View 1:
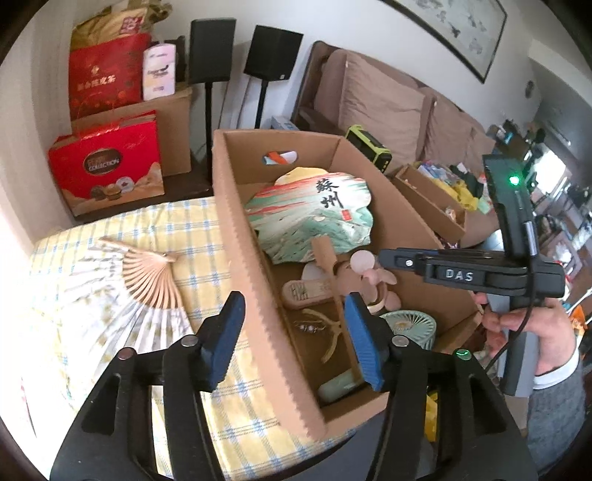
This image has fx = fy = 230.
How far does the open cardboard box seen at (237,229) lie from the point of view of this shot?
7.6 inches from the camera.

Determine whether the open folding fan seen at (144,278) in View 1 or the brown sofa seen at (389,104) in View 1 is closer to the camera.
The open folding fan.

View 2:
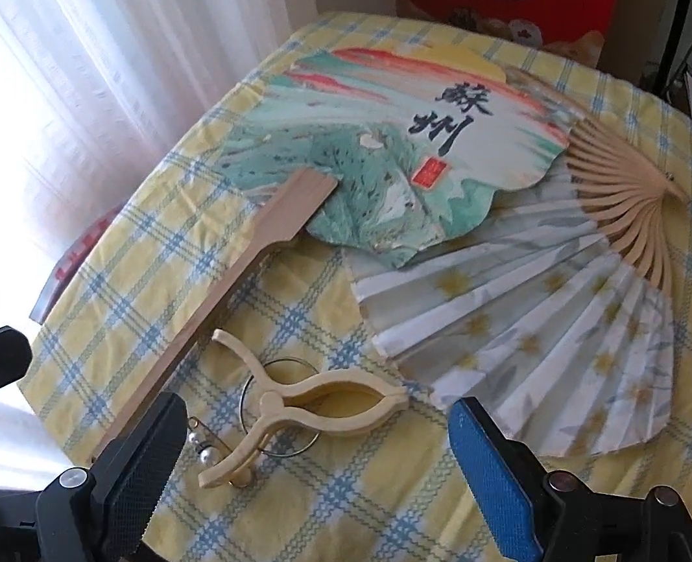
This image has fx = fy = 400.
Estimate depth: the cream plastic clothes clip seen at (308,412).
5.6 inches from the camera.

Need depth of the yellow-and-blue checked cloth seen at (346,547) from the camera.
Around 5.0 inches.

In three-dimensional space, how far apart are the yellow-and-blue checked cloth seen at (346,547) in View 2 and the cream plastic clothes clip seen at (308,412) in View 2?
About 2.2 inches, straight-line.

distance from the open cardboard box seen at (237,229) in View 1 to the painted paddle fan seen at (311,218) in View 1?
6.1 inches or so.

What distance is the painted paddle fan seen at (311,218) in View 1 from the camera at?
Roughly 12.9 inches from the viewpoint.

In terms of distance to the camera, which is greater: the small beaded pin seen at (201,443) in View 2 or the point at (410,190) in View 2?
The point at (410,190) in View 2 lies farther out.

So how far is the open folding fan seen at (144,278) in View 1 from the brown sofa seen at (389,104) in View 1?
I get 41.6 inches.

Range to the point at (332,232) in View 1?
Approximately 12.1 inches.

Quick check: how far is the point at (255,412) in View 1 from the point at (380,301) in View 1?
Best guess: 8.4 inches.

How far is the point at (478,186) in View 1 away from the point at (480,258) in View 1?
About 55.4 inches apart.

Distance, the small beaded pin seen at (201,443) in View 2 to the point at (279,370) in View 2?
Roughly 1.8 inches.

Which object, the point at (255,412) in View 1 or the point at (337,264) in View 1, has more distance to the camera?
The point at (337,264) in View 1 is further away.

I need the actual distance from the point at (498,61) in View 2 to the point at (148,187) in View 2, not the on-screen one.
Straight line: 10.3 inches.

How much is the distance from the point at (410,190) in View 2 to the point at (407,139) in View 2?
Just about 1.5 inches.

